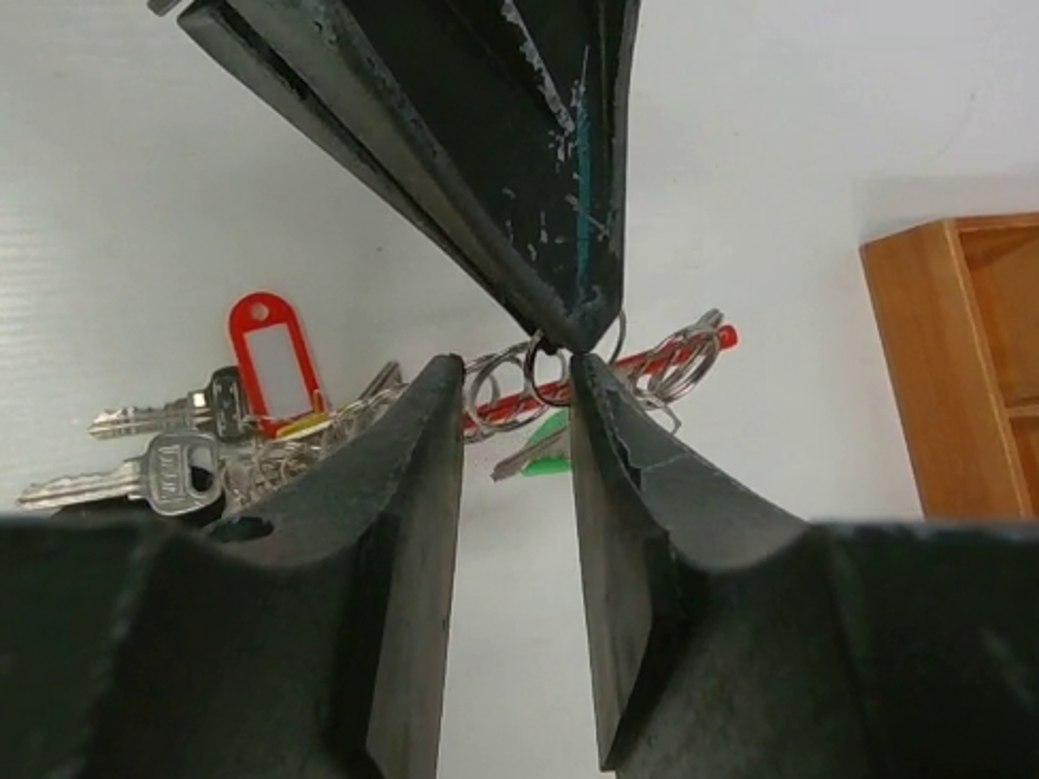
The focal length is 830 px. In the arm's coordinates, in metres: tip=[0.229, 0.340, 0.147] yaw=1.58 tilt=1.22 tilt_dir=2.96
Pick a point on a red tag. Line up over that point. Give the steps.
Red tag: at (279, 377)
Spot straight below the gripper: (517, 369)
Error right in the picture ≈ -0.017 m
Error up in the picture ≈ 0.017 m
Picture right, in the arm's axes = (cos(yaw), sin(yaw)) = (cos(1.58), sin(1.58)) = (-0.009, 1.000)
Picture up, in the arm's axes = (-sin(yaw), cos(yaw)) = (-1.000, -0.009)
Move = error right × picture right + error up × picture up = -0.017 × (-0.009, 1.000) + 0.017 × (-1.000, -0.009) = (-0.017, -0.017) m
Target = tip + move = (0.229, 0.340) + (-0.017, -0.017) = (0.212, 0.323) m
Distance to move = √((-0.017)² + (-0.017)²) = 0.024 m
Lined up before the move (within 0.02 m)? 0.024 ≥ 0.02, so no
